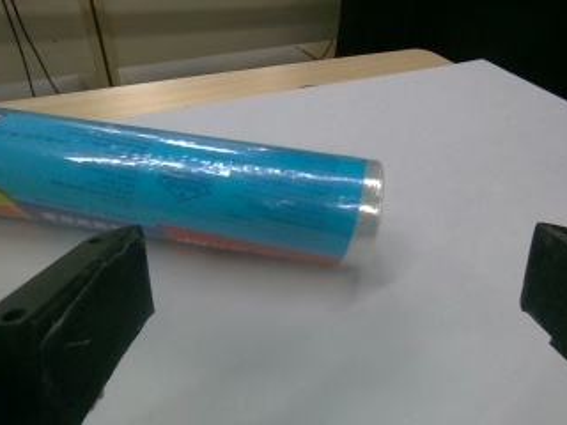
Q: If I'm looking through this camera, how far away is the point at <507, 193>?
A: Around 294 mm.
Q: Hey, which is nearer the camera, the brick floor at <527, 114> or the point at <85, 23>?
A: I can't find the brick floor in this picture.
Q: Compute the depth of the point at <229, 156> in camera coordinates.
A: Around 193 mm.
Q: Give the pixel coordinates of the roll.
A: <170, 186>
